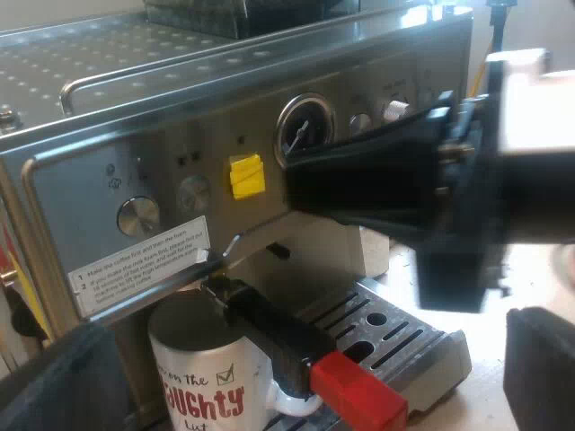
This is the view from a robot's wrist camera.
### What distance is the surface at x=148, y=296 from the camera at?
10.4 in or so.

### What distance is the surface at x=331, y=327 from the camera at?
19.7 in or so.

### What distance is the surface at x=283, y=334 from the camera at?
11.0 in or so.

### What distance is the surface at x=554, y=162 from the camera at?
6.6 in or so.

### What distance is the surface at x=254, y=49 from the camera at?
11.0 in or so.

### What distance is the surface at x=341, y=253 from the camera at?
21.2 in or so.

